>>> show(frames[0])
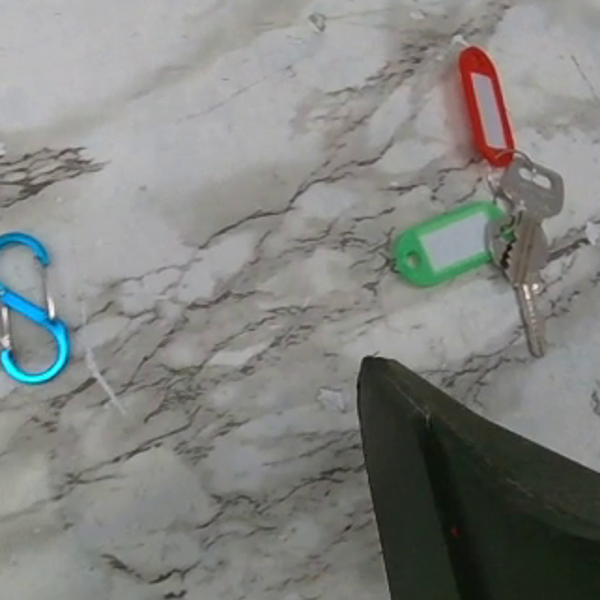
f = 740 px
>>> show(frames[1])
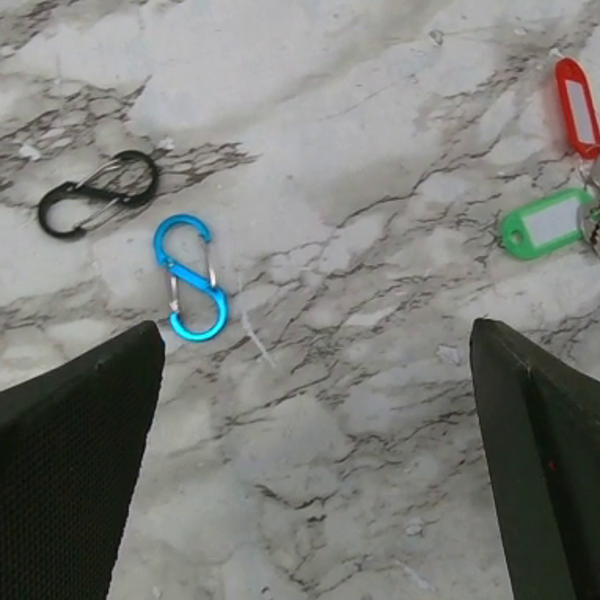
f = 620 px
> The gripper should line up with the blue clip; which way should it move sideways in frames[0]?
Left.
